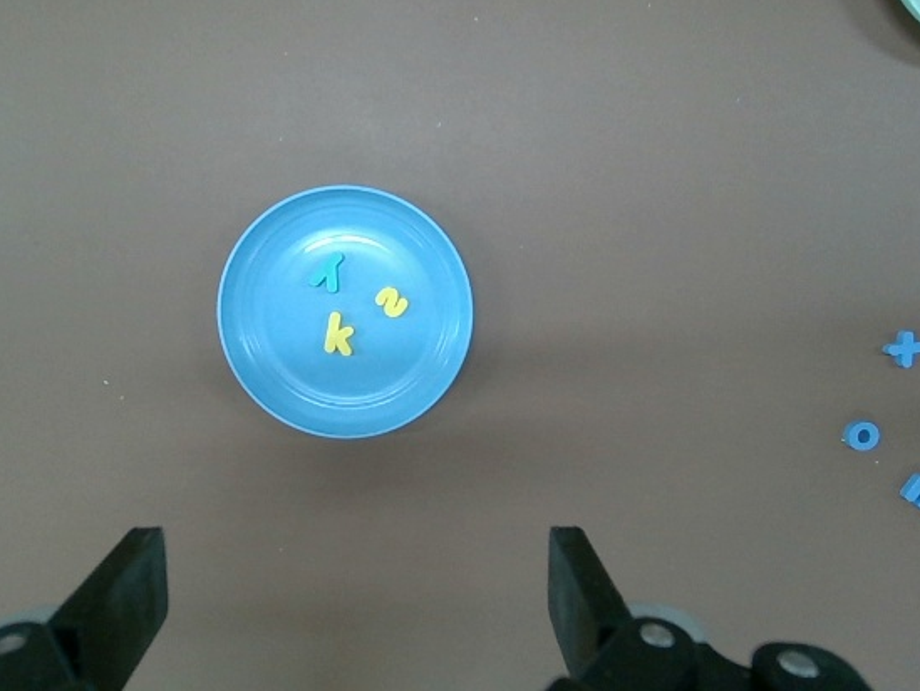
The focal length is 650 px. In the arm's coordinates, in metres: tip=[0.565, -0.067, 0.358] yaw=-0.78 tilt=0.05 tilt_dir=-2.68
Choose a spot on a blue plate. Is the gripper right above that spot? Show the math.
Blue plate: at (346, 301)
Where the gripper would land: (395, 313)
Error right in the image ≈ -0.040 m
Error up in the image ≈ 0.010 m
Image right, in the arm's axes = (cos(yaw), sin(yaw)) = (cos(-0.78), sin(-0.78)) = (0.711, -0.703)
Image up, in the arm's axes = (-sin(yaw), cos(yaw)) = (0.703, 0.711)
Move = error right × image right + error up × image up = -0.040 × (0.711, -0.703) + 0.010 × (0.703, 0.711) = (-0.021, 0.035) m
New position = tip + move = (0.565, -0.067) + (-0.021, 0.035) = (0.544, -0.032) m
Length of the move = √((-0.021)² + 0.035²) = 0.041 m
Lined up (within 0.02 m)? 0.041 ≥ 0.02, so no
